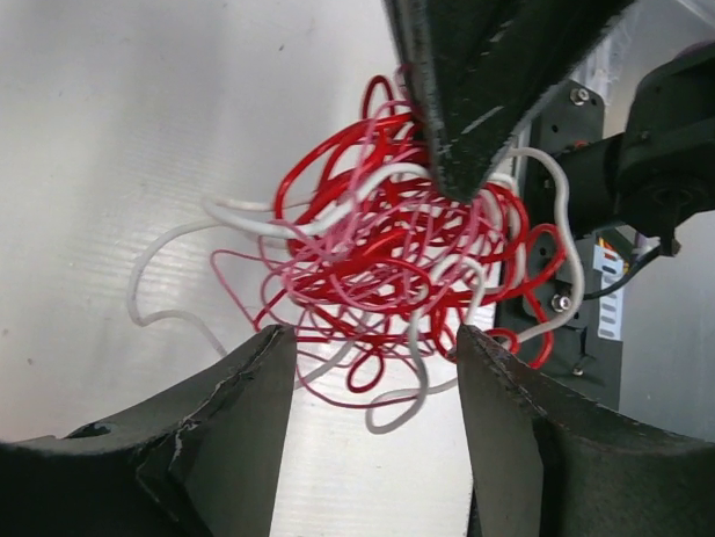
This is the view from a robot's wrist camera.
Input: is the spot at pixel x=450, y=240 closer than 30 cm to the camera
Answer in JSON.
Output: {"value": true}
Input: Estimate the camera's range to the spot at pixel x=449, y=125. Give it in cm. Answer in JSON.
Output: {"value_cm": 13.9}
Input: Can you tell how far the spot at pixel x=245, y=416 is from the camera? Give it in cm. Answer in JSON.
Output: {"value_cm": 9.6}
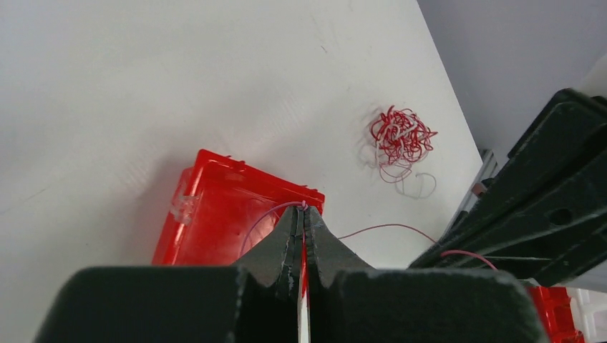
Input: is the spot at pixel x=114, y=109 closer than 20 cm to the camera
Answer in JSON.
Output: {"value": false}
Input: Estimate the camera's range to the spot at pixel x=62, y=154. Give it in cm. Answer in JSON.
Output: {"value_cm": 26.9}
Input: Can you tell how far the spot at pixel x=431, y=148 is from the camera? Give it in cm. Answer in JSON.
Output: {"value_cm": 55.3}
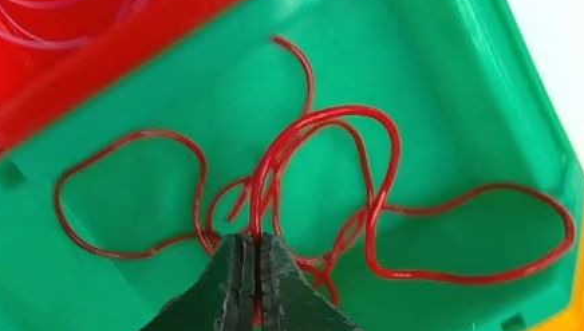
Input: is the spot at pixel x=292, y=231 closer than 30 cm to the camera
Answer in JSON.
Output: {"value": true}
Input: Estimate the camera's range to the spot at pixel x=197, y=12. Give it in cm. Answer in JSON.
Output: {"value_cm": 13.0}
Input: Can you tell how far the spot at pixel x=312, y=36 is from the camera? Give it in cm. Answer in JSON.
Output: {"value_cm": 21.0}
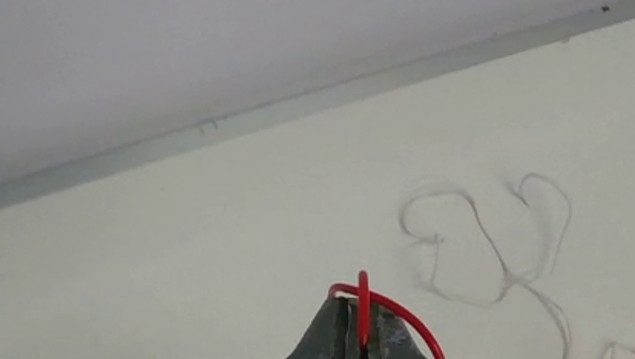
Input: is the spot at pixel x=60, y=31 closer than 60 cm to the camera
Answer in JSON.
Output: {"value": true}
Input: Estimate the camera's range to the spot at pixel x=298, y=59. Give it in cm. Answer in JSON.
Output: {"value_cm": 50.5}
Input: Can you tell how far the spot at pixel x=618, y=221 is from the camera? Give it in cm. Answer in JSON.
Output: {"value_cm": 53.0}
